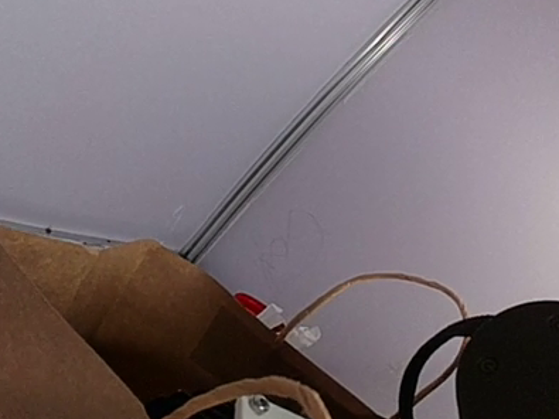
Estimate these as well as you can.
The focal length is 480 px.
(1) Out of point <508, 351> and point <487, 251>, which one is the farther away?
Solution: Point <487, 251>
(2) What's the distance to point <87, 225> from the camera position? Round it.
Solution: 78 cm
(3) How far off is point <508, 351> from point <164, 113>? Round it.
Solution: 67 cm
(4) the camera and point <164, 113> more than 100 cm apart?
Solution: No
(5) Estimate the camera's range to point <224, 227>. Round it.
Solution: 99 cm
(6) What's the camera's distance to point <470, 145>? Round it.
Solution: 76 cm
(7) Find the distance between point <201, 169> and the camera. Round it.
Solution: 86 cm
